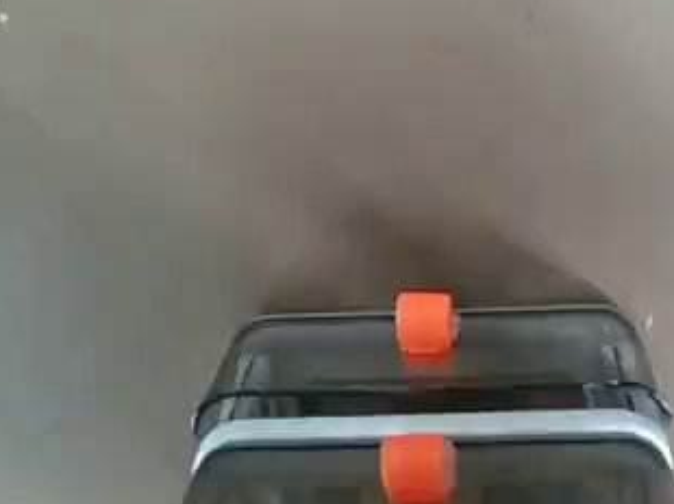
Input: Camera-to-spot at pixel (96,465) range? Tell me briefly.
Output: Around 31.4 centimetres.
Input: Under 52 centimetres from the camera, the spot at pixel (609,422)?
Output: yes
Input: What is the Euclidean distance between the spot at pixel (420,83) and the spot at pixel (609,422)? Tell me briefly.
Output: That's roughly 10.3 centimetres.
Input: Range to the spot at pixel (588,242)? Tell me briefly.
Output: It's about 24.4 centimetres away.
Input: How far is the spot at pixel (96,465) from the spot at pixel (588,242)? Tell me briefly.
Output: Close to 19.4 centimetres.
